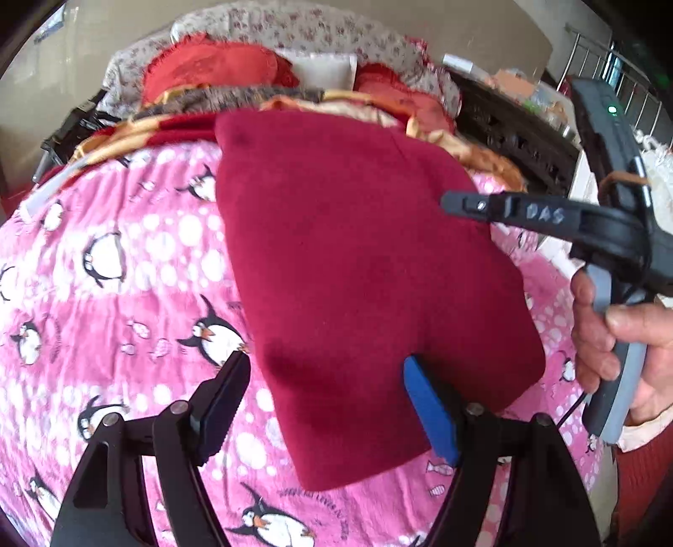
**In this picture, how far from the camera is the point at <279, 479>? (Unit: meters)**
0.130

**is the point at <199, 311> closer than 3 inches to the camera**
No

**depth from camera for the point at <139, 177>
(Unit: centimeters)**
18.8

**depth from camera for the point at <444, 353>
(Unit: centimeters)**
11.7

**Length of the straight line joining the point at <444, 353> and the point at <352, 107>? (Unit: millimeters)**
348

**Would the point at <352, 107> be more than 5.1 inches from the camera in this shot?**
Yes

